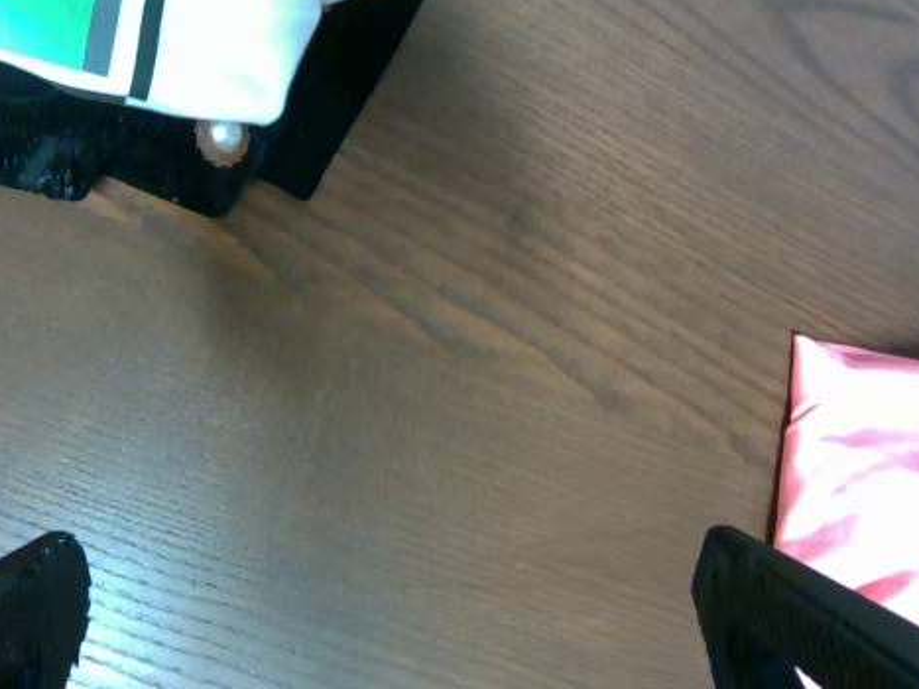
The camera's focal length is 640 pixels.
Along the direction of approach, how far does the pink cloth at (892, 469) lie ahead of the tips?
That'd be 20 centimetres.
Q: lateral offset of the pink cloth at (892, 469) from the end effector's fingertips.
About 27 centimetres to the right.
